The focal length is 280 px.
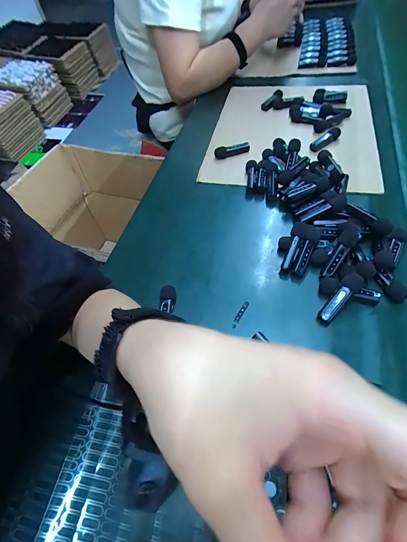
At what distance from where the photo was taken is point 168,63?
2.084 ft

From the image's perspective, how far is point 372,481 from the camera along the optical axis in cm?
9.2

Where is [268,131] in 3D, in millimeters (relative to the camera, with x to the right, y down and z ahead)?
(151, -323, 636)

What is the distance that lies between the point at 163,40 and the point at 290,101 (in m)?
0.304

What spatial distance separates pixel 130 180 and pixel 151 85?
28.1cm

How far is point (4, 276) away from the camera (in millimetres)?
264

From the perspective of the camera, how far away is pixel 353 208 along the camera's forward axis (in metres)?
0.376

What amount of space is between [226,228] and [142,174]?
1.365ft

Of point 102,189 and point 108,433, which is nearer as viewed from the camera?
point 108,433

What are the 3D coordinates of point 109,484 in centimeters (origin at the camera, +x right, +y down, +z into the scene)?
(-8.6, 19.5, 25.2)

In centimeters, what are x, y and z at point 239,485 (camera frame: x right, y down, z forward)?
(1.0, 5.9, 7.6)

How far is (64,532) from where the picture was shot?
23.4 cm

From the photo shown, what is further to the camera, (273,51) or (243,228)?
(273,51)

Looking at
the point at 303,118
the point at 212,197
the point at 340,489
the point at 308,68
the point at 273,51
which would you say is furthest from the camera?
the point at 273,51

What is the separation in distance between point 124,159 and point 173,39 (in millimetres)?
280

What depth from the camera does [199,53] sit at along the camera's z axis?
64.1cm

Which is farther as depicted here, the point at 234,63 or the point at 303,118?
the point at 234,63

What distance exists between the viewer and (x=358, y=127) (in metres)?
0.652

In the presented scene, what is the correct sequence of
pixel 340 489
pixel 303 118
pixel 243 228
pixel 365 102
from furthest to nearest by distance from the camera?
pixel 365 102, pixel 303 118, pixel 243 228, pixel 340 489

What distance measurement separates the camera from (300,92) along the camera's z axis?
0.589 m

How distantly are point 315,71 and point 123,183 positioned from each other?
560 millimetres

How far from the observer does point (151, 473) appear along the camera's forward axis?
131 mm

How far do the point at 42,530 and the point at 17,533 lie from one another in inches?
0.85
